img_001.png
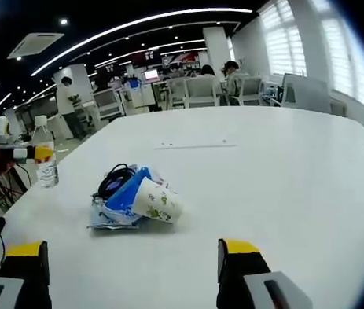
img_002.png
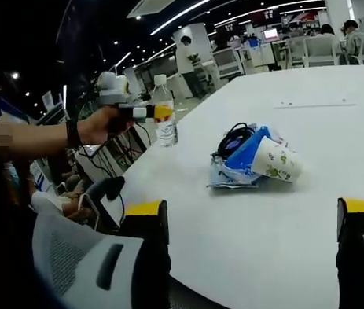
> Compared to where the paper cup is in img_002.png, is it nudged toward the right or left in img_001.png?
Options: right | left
left
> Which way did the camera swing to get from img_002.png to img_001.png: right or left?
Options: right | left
right
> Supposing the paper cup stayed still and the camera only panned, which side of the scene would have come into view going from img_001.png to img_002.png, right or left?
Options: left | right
left
